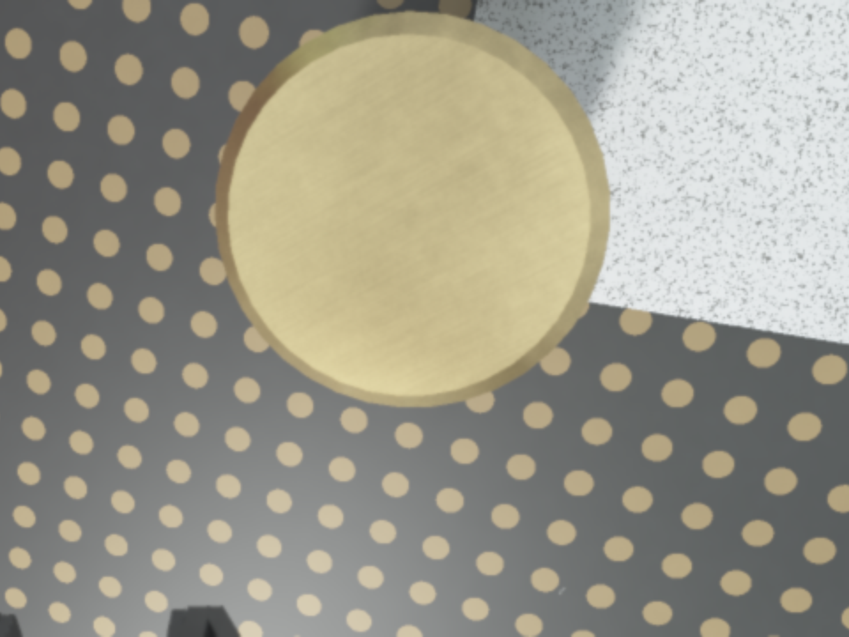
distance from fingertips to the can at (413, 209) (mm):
86
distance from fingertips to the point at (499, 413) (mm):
194
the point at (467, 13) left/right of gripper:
right
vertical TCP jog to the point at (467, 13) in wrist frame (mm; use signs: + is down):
-39
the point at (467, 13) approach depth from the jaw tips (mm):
186
